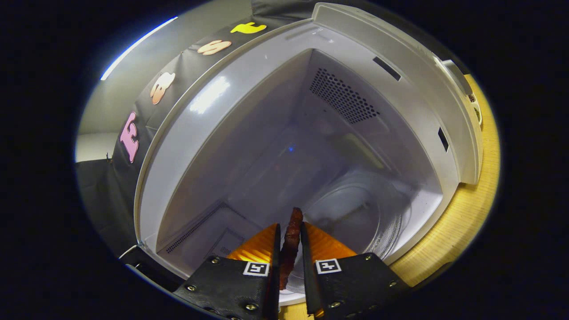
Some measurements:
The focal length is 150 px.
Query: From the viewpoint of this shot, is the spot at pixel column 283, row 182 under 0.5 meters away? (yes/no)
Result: yes
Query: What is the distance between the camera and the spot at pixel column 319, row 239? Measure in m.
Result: 0.10 meters
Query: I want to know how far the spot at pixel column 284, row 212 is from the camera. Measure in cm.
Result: 31 centimeters
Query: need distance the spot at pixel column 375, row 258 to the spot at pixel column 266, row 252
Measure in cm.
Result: 7 centimeters
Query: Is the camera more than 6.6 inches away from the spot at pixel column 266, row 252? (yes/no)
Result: no
